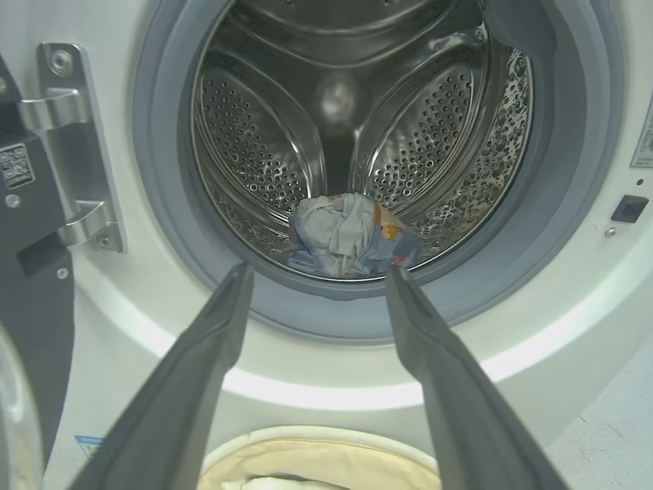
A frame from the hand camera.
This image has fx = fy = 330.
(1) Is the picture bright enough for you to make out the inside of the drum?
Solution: Yes, the inside of the drum is darker than the white front, but its holes and the fabric are still visible.
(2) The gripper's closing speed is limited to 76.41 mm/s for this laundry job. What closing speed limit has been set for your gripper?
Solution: 76.41 mm/s
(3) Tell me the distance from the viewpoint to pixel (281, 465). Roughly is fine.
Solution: 32 centimeters
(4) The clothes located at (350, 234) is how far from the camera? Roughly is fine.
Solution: 36 centimeters
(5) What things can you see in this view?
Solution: Washing machine, open door and hinge, metal drum, bunched fabric, cream-rimmed container, gripper fingers
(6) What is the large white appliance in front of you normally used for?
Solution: It is normally used for washing clothes.
